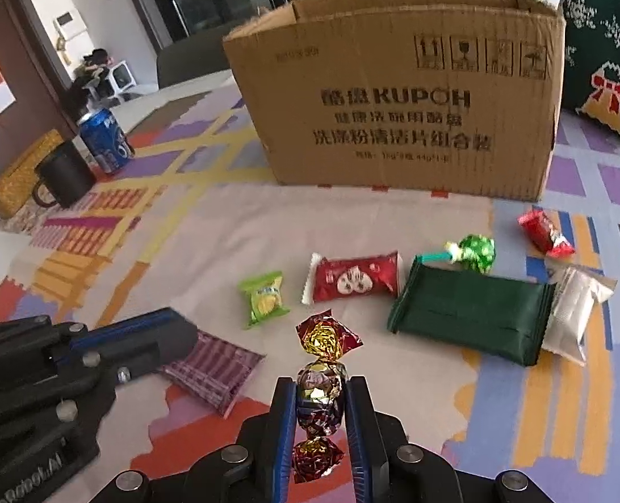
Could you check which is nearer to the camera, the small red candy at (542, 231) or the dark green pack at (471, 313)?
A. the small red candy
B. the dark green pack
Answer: B
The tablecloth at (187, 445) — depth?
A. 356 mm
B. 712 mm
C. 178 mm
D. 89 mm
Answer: C
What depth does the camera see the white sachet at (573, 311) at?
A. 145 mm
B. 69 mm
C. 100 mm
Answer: A
